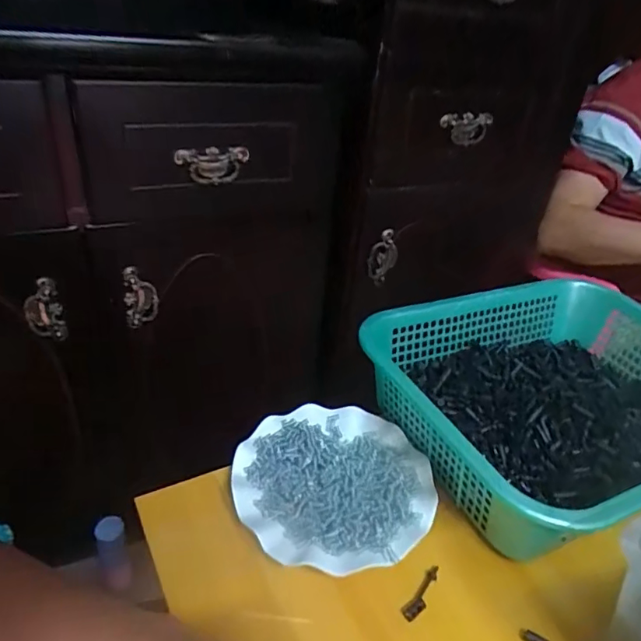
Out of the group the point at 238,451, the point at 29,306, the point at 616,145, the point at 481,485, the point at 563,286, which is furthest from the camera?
the point at 616,145

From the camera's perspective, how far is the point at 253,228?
69.0 cm

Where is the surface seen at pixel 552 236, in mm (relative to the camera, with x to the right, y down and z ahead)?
(404, -146, 915)

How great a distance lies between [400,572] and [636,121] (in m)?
0.894

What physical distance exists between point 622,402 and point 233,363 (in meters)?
0.550

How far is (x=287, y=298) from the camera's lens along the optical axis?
2.565ft

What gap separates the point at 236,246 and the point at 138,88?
0.731 feet

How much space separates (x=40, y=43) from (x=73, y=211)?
17.4cm

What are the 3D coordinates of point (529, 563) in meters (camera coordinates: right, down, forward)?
(0.178, 0.207, 0.447)

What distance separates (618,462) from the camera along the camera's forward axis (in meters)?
0.497

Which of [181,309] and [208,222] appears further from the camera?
[181,309]

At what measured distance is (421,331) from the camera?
0.619 meters

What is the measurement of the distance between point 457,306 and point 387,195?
208 millimetres

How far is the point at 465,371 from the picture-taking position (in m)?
0.580

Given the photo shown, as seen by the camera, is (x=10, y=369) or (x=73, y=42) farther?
(x=10, y=369)

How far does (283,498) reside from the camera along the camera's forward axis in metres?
0.466

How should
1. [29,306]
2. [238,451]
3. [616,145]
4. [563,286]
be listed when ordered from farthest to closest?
[616,145] → [563,286] → [29,306] → [238,451]

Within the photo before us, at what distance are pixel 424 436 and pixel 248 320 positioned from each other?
372 millimetres

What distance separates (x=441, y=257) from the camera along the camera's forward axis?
92.0 cm

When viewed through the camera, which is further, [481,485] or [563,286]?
[563,286]

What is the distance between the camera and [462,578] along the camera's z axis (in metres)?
0.433

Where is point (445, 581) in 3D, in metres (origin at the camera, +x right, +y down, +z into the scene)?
(0.102, 0.213, 0.430)

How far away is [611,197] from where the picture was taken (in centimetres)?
94.7
